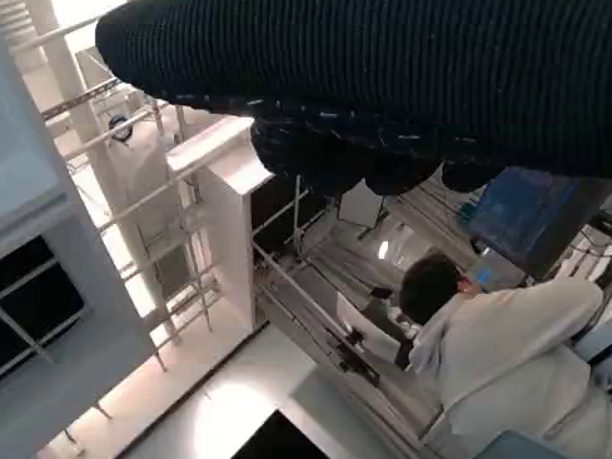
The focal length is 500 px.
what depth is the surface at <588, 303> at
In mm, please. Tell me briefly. Seen from the camera, the surface at <588, 303> lies at a depth of 1072 mm.
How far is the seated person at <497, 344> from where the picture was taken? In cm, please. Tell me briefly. The depth of the seated person at <497, 344> is 114.7 cm.
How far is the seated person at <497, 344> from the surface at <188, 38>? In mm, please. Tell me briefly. The estimated distance from the surface at <188, 38> to the seated person at <497, 344> is 1205 mm.
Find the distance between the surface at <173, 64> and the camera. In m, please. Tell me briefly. Measured from the camera, the surface at <173, 64> is 0.079 m away.
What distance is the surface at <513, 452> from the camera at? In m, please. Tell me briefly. The estimated depth of the surface at <513, 452> from the camera is 1.058 m.
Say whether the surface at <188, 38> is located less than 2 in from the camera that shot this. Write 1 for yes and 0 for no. 0
